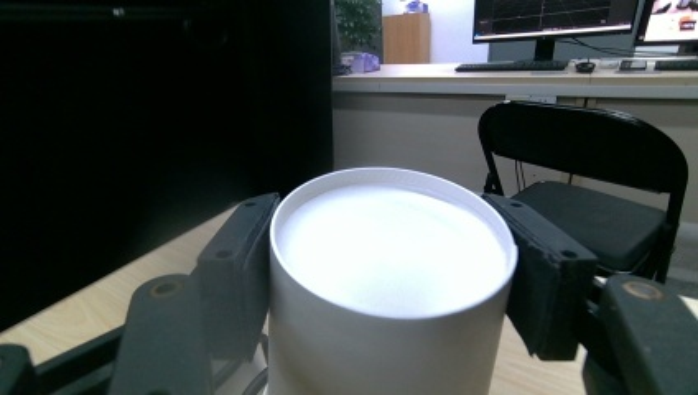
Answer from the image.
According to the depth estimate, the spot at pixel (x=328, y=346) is 6.9 cm from the camera.
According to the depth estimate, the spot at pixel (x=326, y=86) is 138.0 cm from the camera.
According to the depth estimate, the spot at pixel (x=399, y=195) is 10.4 cm from the camera.
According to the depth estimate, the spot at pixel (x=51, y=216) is 102.2 cm from the camera.
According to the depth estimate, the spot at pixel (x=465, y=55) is 403.8 cm from the camera.
